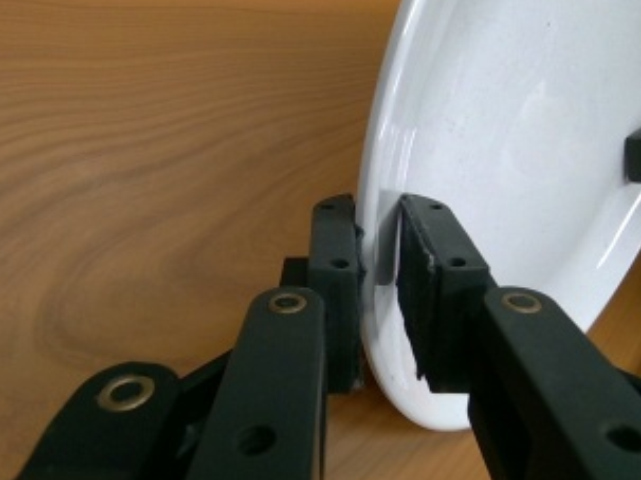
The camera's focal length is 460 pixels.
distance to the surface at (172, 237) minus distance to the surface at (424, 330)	58 mm.
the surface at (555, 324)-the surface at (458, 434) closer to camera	The surface at (555, 324).
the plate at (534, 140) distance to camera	165 mm.
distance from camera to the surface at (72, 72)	147 mm.
